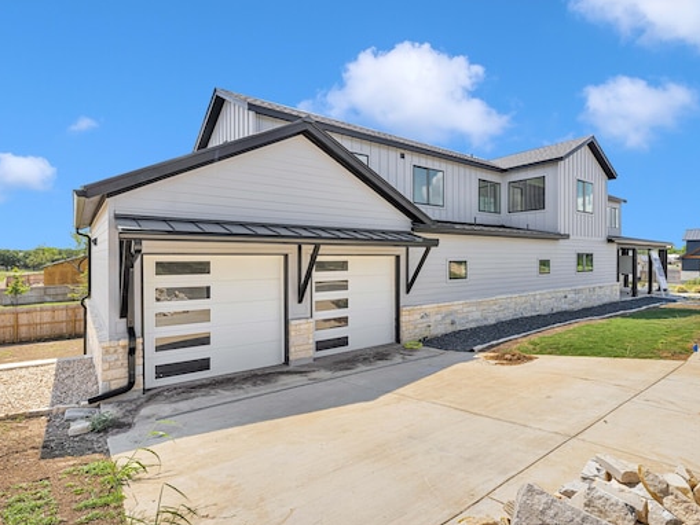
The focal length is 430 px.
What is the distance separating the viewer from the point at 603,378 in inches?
321

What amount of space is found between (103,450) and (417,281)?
8.56 meters

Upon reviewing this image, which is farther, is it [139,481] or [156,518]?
[139,481]

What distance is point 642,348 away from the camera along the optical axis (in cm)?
1048

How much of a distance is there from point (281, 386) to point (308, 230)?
11.0ft

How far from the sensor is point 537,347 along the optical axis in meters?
11.1

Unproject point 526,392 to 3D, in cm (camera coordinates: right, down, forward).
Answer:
(314, 231, 749)

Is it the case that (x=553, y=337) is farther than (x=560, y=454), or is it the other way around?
(x=553, y=337)

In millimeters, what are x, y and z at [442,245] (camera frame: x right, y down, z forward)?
(2834, -527, 13031)

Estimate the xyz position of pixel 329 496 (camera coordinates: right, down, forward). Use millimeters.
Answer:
(-194, 2296, 4237)

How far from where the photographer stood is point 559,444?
522cm

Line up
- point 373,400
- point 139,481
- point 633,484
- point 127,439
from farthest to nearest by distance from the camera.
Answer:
point 373,400 > point 127,439 > point 139,481 > point 633,484

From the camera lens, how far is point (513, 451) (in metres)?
5.09

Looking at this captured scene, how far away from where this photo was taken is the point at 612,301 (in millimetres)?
21547

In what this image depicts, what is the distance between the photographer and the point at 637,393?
7157 mm

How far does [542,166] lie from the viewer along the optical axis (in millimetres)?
18090

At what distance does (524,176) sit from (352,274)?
11.6m

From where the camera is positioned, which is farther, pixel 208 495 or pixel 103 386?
pixel 103 386

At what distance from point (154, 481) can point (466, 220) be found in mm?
15018

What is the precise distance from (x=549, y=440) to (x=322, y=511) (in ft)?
10.2

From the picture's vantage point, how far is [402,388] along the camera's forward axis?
313 inches

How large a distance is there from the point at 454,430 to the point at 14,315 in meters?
15.4

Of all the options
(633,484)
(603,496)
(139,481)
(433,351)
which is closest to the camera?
(603,496)
